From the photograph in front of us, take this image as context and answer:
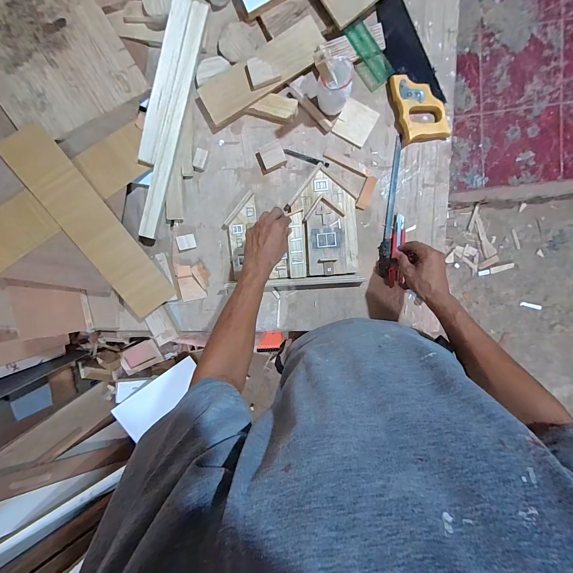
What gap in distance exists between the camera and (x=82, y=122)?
58.3 cm

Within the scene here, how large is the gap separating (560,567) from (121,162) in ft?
2.62

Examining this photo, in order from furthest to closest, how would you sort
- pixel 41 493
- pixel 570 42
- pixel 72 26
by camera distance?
pixel 41 493
pixel 570 42
pixel 72 26

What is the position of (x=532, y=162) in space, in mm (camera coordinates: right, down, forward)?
(1023, -514, 1163)

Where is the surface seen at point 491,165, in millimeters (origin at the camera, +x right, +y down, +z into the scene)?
(858, -506, 1170)

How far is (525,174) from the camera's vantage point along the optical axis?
117.2cm

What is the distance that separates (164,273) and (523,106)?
1.52m

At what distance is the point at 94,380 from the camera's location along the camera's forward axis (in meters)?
1.51

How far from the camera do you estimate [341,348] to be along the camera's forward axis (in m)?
0.41

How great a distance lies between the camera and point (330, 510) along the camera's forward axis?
0.610ft

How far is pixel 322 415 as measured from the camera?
27.0 cm

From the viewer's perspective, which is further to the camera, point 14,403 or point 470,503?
point 14,403

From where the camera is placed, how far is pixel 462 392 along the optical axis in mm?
286

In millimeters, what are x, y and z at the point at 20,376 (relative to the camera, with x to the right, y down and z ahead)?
(-1250, 421, 1317)

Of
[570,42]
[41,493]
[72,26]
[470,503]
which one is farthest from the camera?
[41,493]

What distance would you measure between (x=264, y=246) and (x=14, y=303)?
65.1cm

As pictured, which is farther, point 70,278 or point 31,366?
point 31,366

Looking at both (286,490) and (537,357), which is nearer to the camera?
(286,490)

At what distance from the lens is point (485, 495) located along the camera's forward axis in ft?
0.62

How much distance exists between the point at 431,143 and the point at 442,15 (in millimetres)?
266

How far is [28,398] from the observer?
141.4cm

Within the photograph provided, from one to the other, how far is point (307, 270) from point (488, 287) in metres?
1.16

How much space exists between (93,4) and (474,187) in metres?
1.34
